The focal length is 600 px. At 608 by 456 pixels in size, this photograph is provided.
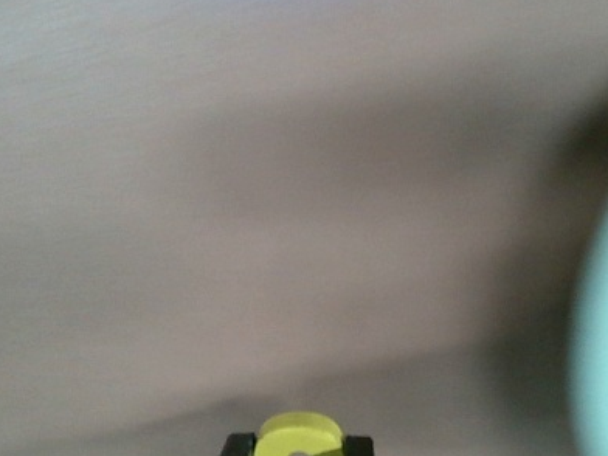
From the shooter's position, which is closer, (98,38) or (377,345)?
(98,38)

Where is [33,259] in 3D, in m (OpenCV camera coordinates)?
(-0.076, 0.009, 0.173)

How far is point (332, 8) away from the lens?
0.153 meters

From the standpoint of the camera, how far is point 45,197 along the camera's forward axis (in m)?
0.168

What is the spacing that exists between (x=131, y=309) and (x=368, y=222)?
73 millimetres

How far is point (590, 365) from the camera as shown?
0.159m

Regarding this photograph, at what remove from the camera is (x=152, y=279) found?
0.570 feet

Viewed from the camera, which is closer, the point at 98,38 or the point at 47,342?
the point at 98,38

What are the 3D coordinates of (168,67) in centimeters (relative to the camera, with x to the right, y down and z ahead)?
(-3.5, -4.1, 15.8)

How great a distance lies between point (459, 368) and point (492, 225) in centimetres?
4.6

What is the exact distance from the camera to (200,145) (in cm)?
16.3

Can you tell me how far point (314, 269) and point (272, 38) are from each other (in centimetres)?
6.3

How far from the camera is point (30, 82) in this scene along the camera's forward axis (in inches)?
6.29

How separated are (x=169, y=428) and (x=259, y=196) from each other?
80 mm

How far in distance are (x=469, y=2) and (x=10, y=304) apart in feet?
0.496

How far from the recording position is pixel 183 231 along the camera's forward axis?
170mm

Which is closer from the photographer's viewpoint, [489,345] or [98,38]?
[98,38]

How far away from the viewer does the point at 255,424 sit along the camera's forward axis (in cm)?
18.6

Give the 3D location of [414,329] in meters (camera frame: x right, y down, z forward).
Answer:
(0.033, 0.030, 0.176)

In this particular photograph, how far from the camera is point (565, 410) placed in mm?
182

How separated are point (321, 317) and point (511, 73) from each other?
8.5 cm
